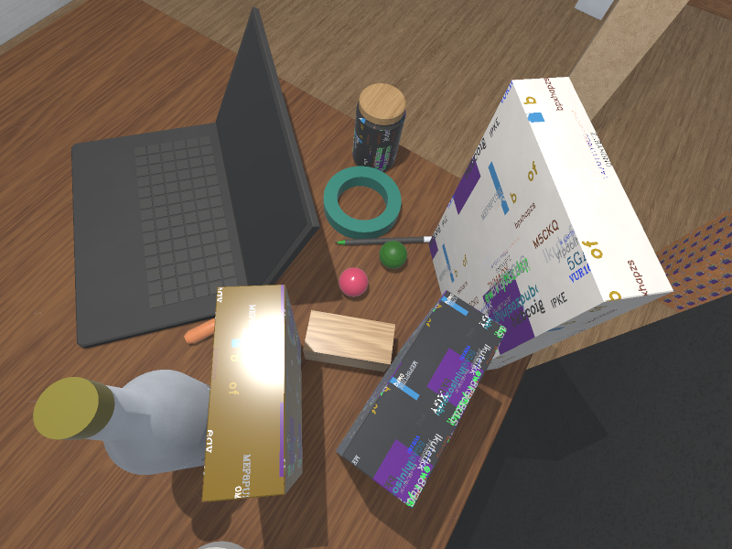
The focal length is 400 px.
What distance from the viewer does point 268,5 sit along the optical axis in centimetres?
210.4

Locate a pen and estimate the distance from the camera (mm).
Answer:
(383, 241), 586 mm

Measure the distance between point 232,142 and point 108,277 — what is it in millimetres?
247

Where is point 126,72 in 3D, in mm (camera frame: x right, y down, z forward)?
(-405, -342, 677)

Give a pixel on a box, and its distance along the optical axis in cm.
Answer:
(253, 396), 29.2 cm

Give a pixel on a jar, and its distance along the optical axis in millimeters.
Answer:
(378, 126), 548 millimeters

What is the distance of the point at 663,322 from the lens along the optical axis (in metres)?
0.659

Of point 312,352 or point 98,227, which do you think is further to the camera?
point 98,227

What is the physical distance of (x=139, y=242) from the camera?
0.547m

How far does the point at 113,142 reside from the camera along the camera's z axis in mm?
606

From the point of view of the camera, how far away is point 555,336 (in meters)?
0.359

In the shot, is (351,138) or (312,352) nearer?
(312,352)

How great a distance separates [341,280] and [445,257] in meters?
0.142

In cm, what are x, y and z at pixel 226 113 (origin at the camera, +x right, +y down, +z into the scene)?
(-20.6, -23.8, 59.0)

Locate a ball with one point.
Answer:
(353,282)

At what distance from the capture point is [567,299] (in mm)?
293

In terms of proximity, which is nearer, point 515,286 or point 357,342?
point 515,286

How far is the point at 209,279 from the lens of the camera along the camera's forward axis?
1.754 feet

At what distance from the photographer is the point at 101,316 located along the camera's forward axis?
1.654 ft

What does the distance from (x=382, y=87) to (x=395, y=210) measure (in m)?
0.171

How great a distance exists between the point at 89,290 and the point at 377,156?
0.431 m
